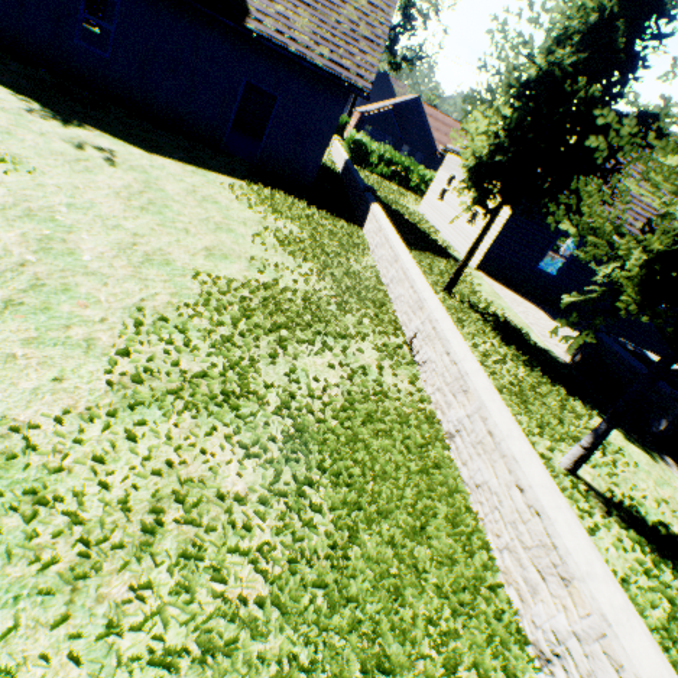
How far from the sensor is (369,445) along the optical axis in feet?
15.6

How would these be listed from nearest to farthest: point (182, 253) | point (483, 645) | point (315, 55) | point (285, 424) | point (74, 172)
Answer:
1. point (483, 645)
2. point (285, 424)
3. point (182, 253)
4. point (74, 172)
5. point (315, 55)

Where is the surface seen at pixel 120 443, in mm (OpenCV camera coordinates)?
(-1654, 790, 3383)

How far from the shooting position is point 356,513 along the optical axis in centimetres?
386

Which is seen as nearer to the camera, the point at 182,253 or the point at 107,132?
the point at 182,253

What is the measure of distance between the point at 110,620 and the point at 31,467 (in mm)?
1177

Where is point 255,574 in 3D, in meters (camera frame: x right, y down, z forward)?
(-0.56, 1.57, 2.99)

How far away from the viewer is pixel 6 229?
5.17 meters

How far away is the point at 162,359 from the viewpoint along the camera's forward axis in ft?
14.7

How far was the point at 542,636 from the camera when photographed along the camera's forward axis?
3.46 m

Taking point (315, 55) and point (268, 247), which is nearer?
point (268, 247)

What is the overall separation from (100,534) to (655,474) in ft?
28.6

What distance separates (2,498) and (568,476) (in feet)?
21.3

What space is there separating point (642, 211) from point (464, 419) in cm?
1703

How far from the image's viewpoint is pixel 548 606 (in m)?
3.52

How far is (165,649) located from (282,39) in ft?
51.8

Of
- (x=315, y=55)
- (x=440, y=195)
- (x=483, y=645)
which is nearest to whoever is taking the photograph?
(x=483, y=645)

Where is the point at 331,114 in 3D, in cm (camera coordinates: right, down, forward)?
(-27, -717, 1515)

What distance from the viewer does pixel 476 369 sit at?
230 inches

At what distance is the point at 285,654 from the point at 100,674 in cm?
98

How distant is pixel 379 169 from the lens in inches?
1368

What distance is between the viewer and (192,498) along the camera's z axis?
3.27 metres
